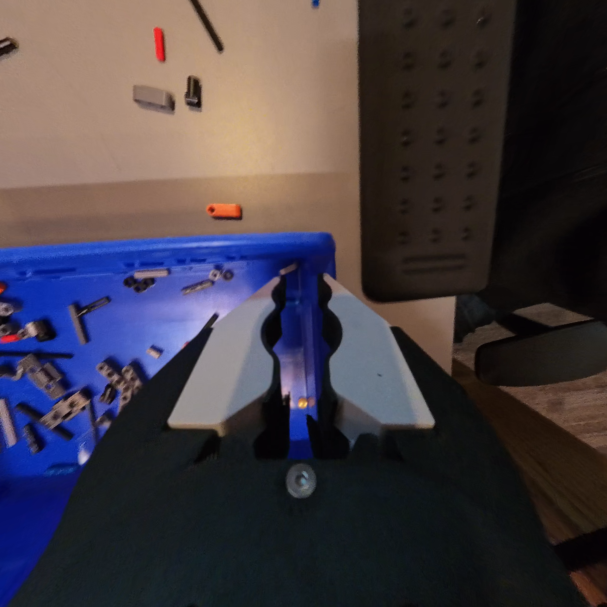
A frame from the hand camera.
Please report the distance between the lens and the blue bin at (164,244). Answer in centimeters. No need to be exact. 9
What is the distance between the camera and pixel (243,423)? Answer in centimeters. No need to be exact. 7
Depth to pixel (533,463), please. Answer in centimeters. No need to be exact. 36
